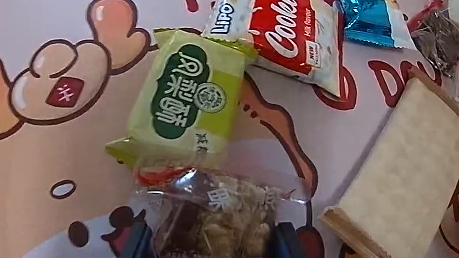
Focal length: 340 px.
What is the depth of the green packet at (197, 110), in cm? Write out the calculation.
Actual size ≈ 3.9 cm
Edge pixels: (139, 92), (232, 122)
Apparent size = √((232 - 139)² + (122 - 92)²) = 98 px
Distance = focal length · actual size / apparent size = 340 · 3.9 / 98 = 13.5 cm
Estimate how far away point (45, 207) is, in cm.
12.6
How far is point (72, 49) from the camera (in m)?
0.154
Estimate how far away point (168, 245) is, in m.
0.095
